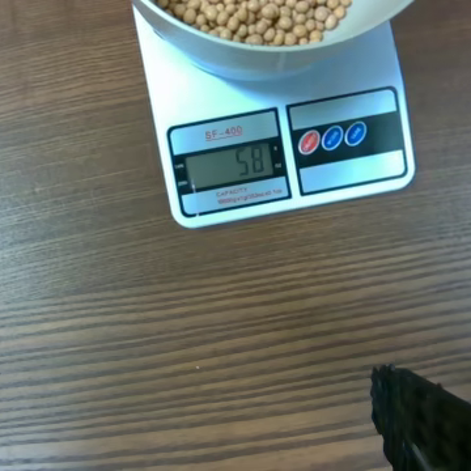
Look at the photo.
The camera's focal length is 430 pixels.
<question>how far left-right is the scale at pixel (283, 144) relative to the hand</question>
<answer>It's 5.8 centimeters to the right.</answer>
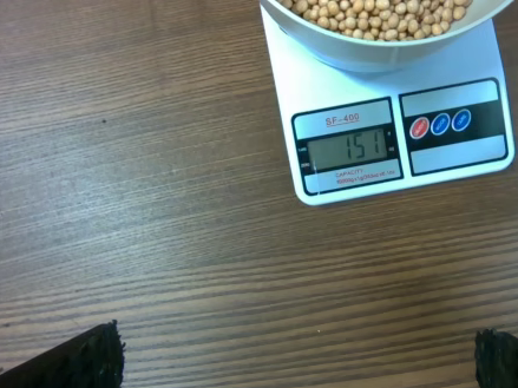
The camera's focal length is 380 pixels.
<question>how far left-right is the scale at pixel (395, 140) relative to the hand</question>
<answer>It's 5.8 centimeters to the right.</answer>
